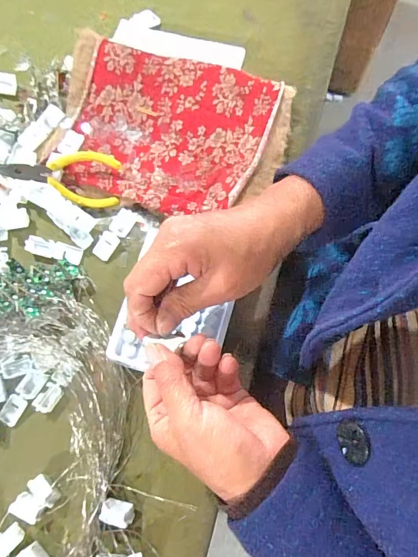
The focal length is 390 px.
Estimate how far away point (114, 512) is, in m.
0.331
